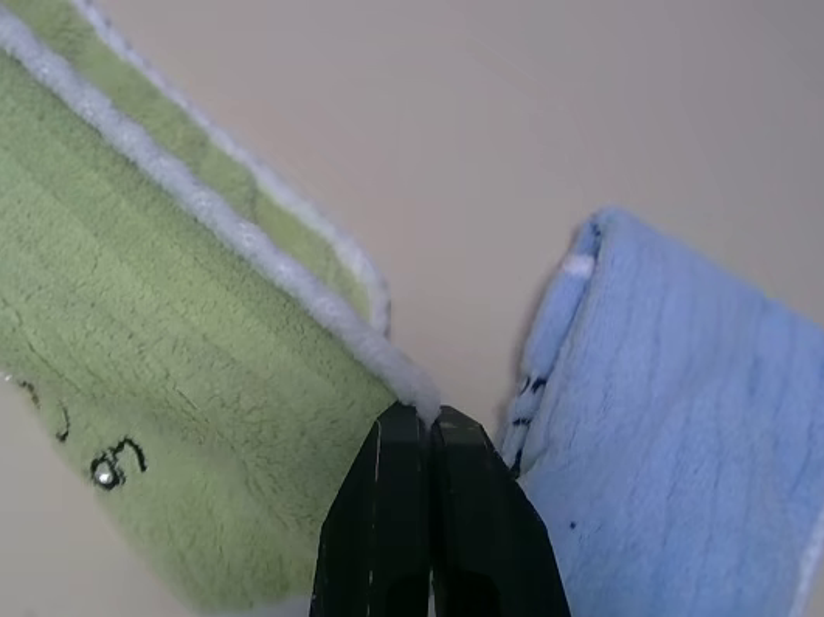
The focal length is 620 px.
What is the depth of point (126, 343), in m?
0.17
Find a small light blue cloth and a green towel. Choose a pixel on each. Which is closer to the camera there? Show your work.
Small light blue cloth: pixel (682, 437), depth ≈ 21.0 cm
Green towel: pixel (154, 313), depth ≈ 16.8 cm
Depths: 16.8 < 21.0
Answer: green towel
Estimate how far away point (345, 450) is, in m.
0.17
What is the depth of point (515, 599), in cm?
7.6
